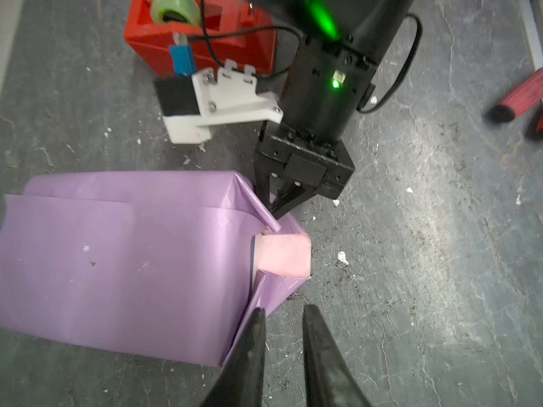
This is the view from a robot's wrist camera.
Question: Which is farther away in this picture, the point at 287,172 or the gift box at pixel 253,254?
Answer: the gift box at pixel 253,254

Question: What is the true 3D distance from the gift box at pixel 253,254 to the point at 513,256 (inches)?
Answer: 9.2 inches

Question: What is the distance between the camera and the point at 386,110 (inches)?
Answer: 9.2 inches

